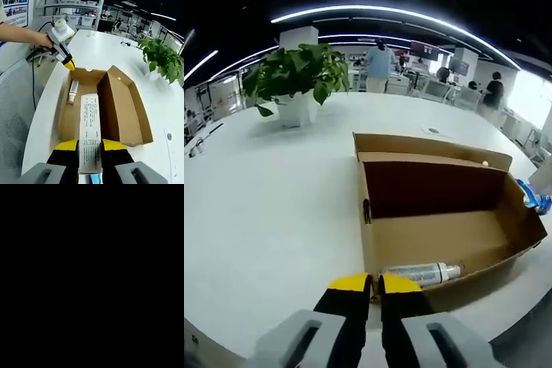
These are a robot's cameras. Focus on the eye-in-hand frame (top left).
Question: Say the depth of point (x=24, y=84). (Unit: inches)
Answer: The camera is separated from point (x=24, y=84) by 11.8 inches.

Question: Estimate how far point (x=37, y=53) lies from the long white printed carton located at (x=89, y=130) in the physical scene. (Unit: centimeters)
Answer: The distance from the long white printed carton located at (x=89, y=130) to point (x=37, y=53) is 242.3 centimeters.

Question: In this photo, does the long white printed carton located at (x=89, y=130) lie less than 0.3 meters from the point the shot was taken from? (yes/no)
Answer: Yes

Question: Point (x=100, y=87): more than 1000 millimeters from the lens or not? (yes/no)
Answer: No

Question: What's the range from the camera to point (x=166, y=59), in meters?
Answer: From the lens, point (x=166, y=59) is about 0.443 meters away.

